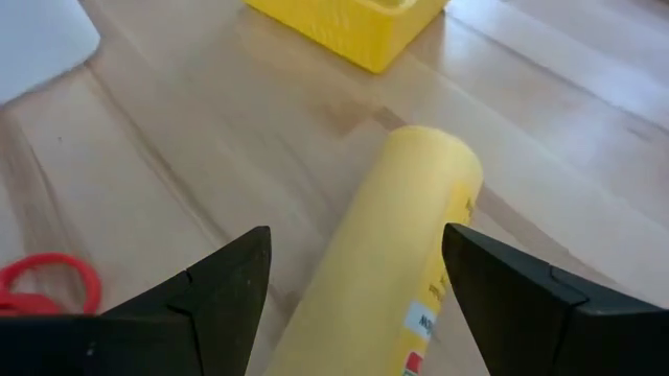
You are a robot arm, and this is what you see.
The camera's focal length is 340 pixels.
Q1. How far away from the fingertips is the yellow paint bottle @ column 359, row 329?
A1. 2.9 centimetres away.

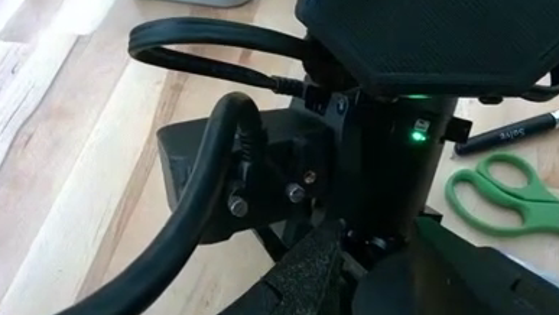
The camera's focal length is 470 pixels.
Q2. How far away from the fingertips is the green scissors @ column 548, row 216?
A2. 19.9 centimetres away.

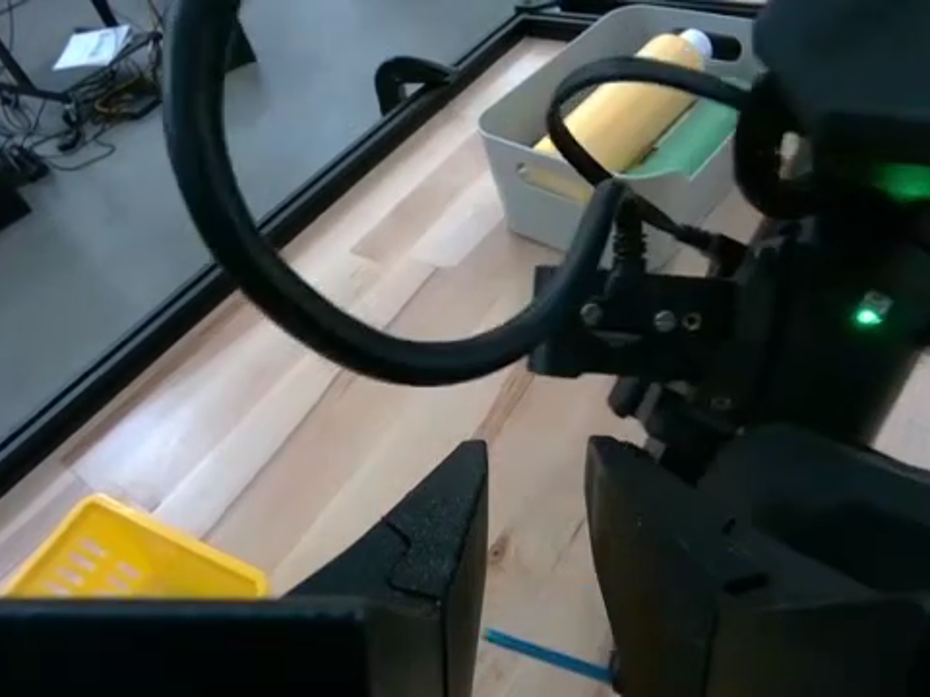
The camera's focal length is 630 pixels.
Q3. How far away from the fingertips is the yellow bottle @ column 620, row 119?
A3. 33.4 centimetres away.

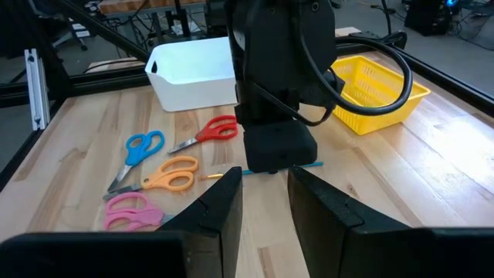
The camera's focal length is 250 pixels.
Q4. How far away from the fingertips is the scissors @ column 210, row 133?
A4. 29.5 centimetres away.

